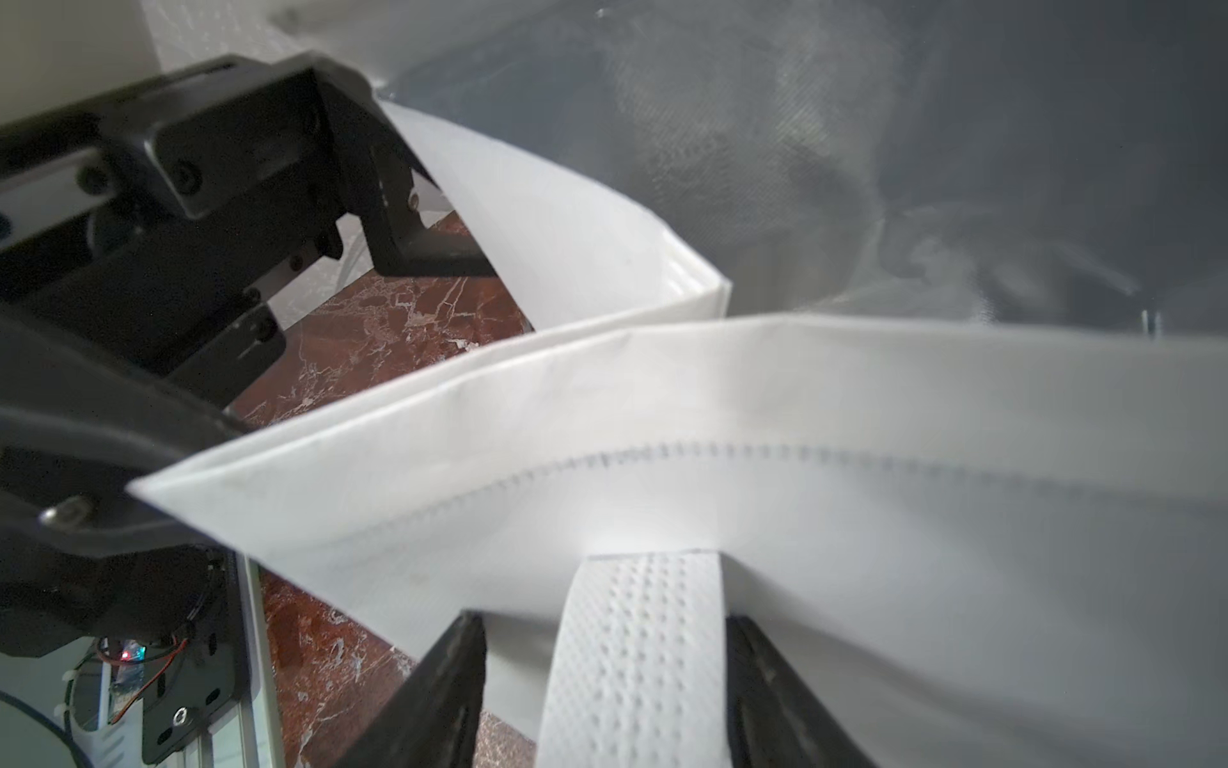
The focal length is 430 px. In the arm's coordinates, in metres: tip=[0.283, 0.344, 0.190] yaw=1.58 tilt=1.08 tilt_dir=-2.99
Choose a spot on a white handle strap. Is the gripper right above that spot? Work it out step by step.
White handle strap: pixel (636, 651)
Where the gripper would land: (602, 633)
Error right in the image: about 0.012 m
Error up in the image: about -0.005 m
Image right, in the arm's axes = (cos(yaw), sin(yaw)) = (cos(1.58), sin(1.58)) = (-0.009, 1.000)
Image up, in the arm's axes = (-sin(yaw), cos(yaw)) = (-1.000, -0.009)
Move = error right * image right + error up * image up = 0.012 * (-0.009, 1.000) + (-0.005) * (-1.000, -0.009) = (0.005, 0.012) m
Goal = tip + move = (0.283, 0.344) + (0.005, 0.012) = (0.288, 0.356) m
Length of the move = sqrt(0.005^2 + 0.012^2) = 0.013 m
Lined up (within 0.02 m)? 0.013 < 0.02, so yes
